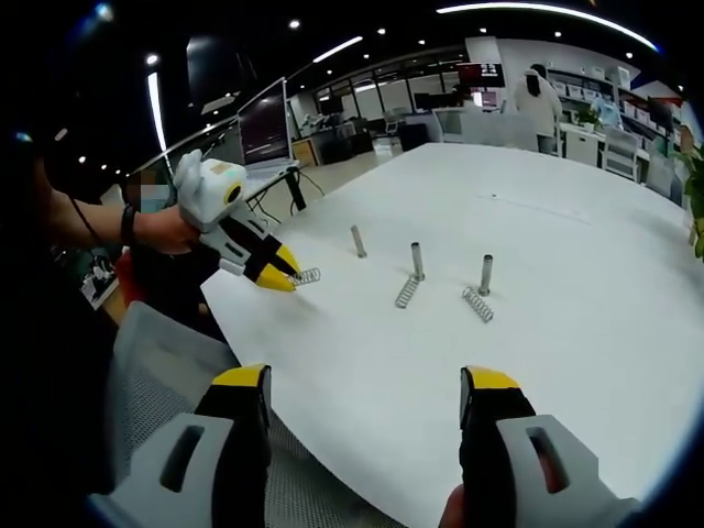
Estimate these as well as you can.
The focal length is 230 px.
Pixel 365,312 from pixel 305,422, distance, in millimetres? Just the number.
159
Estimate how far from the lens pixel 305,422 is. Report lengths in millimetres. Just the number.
199
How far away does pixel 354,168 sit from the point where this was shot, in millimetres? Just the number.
3908
